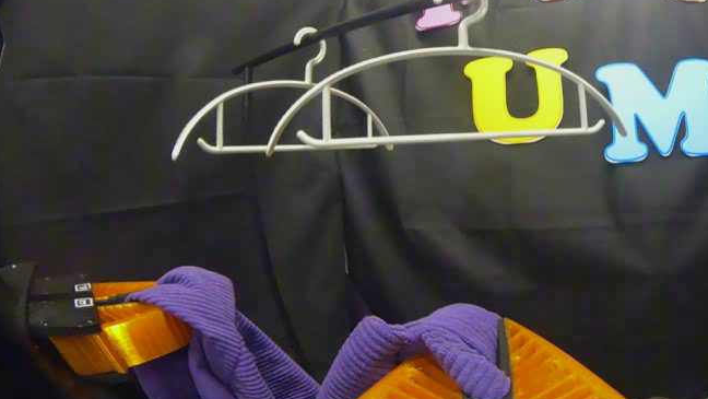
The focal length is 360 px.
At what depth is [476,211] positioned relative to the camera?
92.2cm

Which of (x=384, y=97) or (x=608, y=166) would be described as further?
(x=384, y=97)

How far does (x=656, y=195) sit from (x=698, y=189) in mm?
119

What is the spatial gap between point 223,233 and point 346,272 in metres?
0.467

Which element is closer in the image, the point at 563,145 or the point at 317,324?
the point at 563,145

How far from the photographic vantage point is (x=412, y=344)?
4.77 inches

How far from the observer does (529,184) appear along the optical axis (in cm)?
82.5

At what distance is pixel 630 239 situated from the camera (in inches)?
25.39

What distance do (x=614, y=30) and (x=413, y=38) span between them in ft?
2.180

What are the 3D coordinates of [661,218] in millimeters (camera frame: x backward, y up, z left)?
(-593, -76, -709)

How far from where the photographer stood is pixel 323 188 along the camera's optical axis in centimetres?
117.9

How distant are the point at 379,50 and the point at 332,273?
88.1 centimetres

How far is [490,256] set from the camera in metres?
0.892

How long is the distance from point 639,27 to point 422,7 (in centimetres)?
80.2

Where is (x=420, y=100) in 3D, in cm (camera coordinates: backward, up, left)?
(-107.7, 36.3, -20.3)

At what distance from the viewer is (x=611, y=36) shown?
672 millimetres

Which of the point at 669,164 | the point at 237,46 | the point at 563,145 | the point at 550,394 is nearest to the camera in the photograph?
the point at 550,394

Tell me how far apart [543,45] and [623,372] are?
3.692ft

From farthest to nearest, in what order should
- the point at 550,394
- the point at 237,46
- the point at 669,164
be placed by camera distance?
the point at 237,46 → the point at 669,164 → the point at 550,394

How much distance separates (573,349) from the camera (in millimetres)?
739

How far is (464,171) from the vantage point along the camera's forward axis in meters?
0.951

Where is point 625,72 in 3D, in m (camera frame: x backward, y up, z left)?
(-0.651, 0.378, -0.685)
